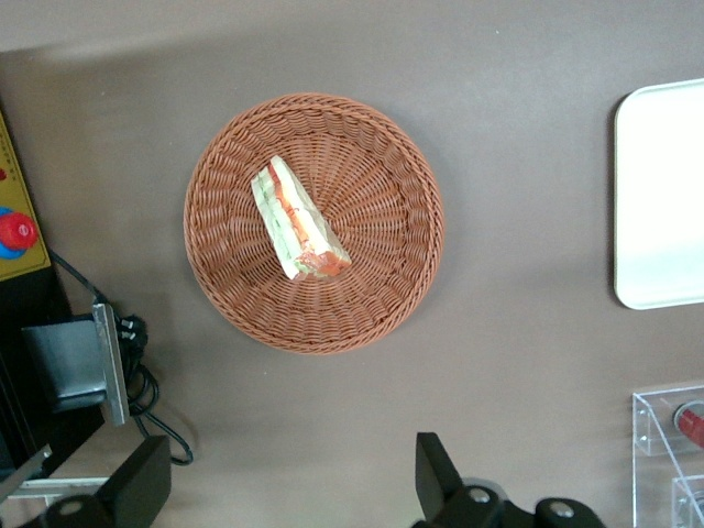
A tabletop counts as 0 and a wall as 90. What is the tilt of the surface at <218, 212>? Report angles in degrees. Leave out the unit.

53

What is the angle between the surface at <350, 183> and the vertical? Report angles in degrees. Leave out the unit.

85

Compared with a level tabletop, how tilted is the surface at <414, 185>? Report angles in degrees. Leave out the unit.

65

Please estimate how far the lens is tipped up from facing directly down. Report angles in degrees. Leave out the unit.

13

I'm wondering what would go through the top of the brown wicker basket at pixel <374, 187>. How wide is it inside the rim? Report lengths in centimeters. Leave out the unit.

27.5

